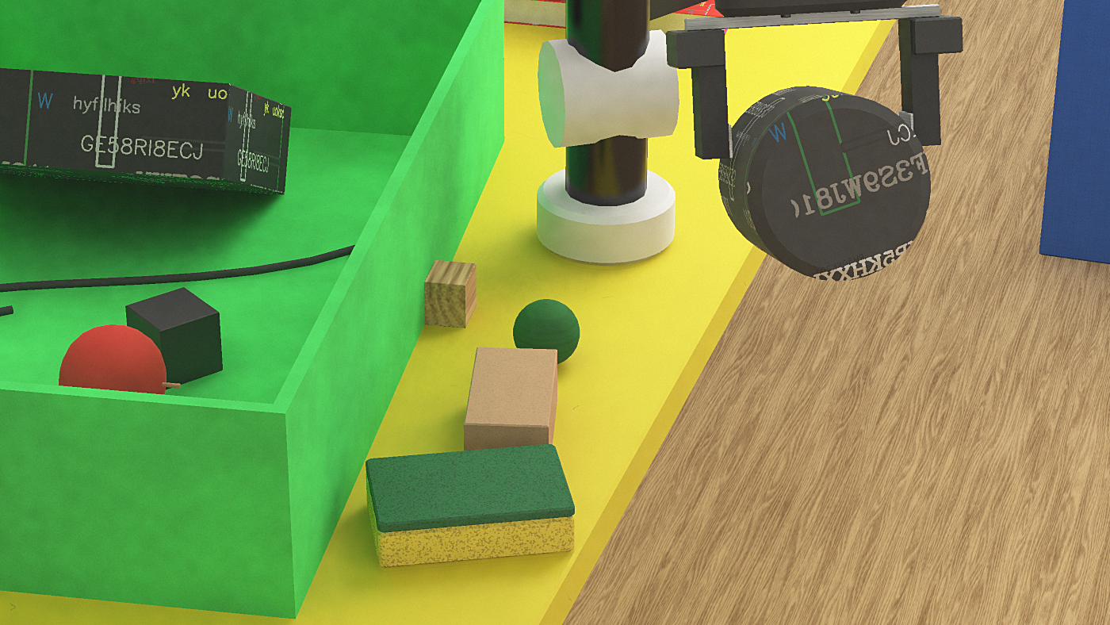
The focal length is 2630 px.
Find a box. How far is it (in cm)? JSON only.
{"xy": [511, 398], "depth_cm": 145.8}
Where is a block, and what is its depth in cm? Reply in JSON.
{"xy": [450, 293], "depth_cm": 159.8}
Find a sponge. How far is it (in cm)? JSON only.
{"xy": [469, 505], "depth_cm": 137.3}
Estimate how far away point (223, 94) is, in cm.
161.1
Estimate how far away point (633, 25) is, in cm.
163.0
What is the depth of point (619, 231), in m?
1.67
